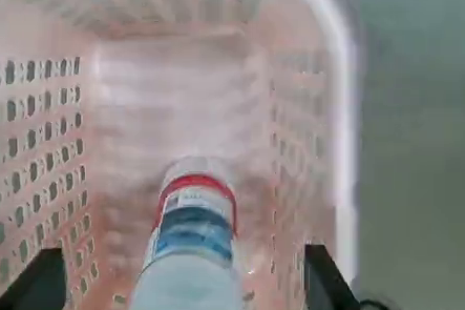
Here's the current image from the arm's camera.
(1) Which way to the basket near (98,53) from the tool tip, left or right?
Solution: Left.
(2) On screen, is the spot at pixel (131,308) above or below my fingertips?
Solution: Below.
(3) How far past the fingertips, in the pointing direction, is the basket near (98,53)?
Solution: 0.183 m.
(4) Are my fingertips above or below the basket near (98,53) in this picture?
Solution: Below.
